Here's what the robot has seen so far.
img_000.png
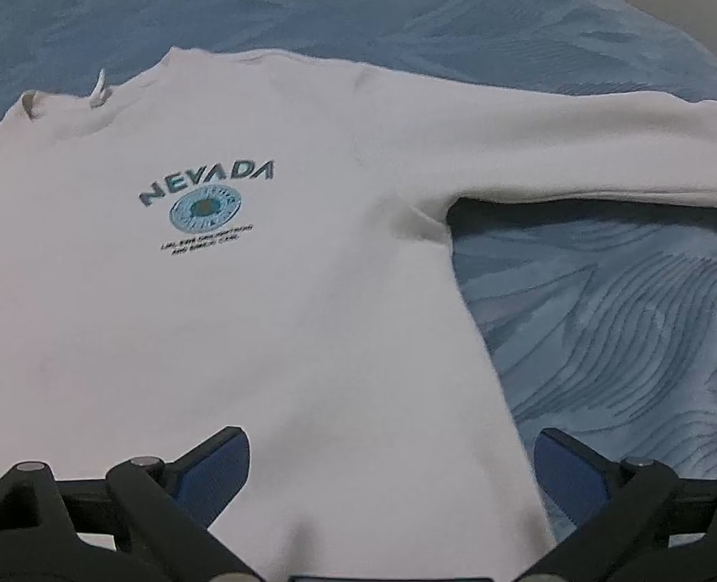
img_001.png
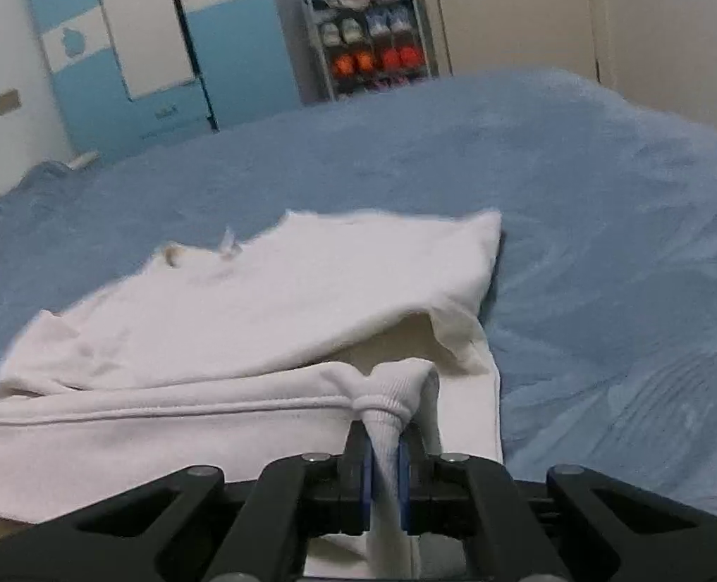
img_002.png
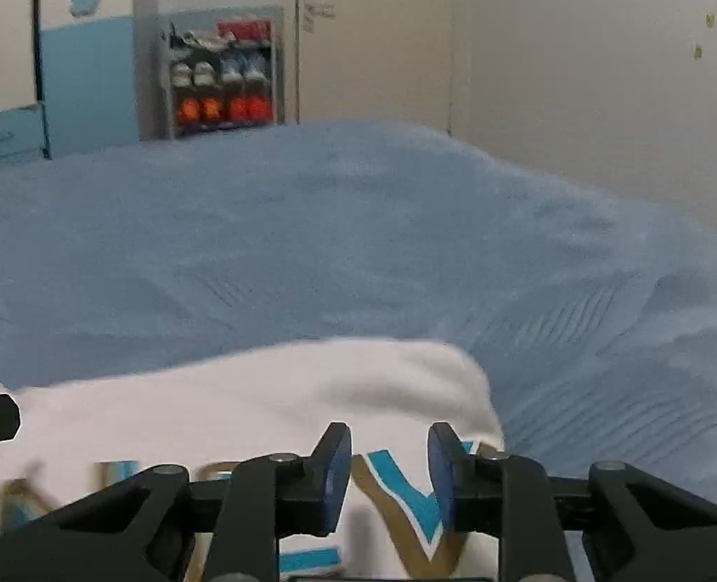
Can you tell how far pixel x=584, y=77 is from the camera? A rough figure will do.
167 centimeters
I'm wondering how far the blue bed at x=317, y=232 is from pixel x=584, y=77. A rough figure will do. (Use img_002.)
172 centimeters
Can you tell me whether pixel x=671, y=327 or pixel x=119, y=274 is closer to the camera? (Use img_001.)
pixel x=671, y=327
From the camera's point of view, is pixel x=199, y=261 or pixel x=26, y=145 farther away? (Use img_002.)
pixel x=26, y=145
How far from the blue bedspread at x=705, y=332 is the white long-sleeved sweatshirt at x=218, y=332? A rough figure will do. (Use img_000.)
27 centimeters
